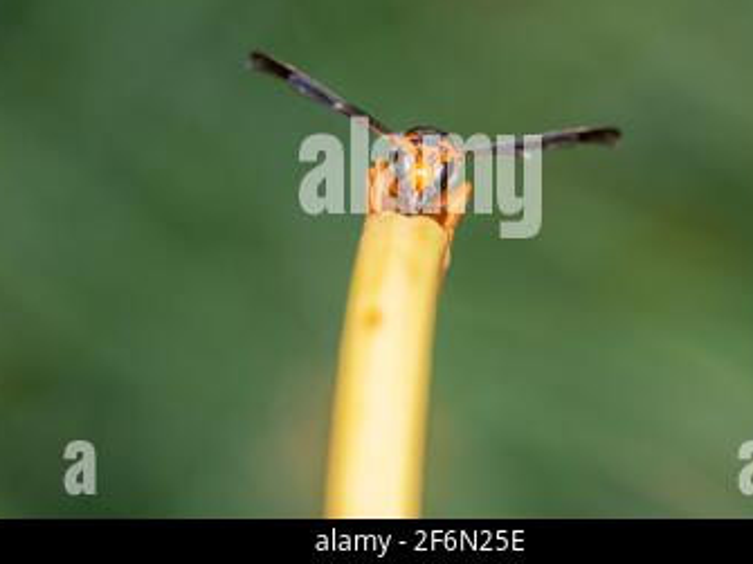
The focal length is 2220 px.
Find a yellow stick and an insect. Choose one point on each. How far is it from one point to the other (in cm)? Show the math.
Yellow stick: at (385, 369), depth ≈ 12.3 cm
Insect: at (419, 151), depth ≈ 14.1 cm
Offset across the image ≈ 1.3 cm
Depth offset = 14.1 - 12.3 = 1.8 cm
Distance = √(offset across the image² + depth offset²) = √(1.3² + 1.8²) = 2.2 cm
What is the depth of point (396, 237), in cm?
13.1
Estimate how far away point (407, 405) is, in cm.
12.3
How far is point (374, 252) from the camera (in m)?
0.130
